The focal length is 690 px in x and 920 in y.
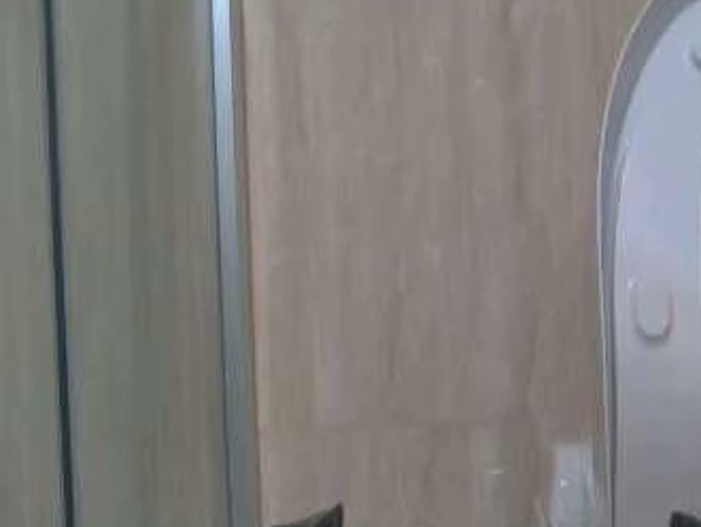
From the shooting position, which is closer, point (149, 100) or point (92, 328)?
point (92, 328)

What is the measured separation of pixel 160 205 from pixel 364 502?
36.6 centimetres

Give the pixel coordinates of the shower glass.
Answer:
(73, 281)

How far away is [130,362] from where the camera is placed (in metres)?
0.69

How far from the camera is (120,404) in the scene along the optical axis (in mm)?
658

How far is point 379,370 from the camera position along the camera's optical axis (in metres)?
0.91

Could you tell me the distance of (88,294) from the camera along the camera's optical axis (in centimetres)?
59.2

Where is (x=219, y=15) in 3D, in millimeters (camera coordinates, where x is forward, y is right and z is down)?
(923, -160, -231)

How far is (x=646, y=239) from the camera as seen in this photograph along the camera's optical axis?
1.875 feet

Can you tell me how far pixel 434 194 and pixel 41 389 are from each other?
1.720 feet

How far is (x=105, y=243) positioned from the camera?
636 millimetres

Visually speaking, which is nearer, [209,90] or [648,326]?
[648,326]

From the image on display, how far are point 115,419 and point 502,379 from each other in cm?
46.6

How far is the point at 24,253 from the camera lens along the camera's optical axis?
0.53m

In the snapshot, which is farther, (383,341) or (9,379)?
(383,341)

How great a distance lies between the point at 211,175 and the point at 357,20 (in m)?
0.24

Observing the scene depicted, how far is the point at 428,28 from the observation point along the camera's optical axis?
3.049 ft

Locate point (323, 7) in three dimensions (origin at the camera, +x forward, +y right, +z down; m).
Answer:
(0.948, -0.033, -0.252)
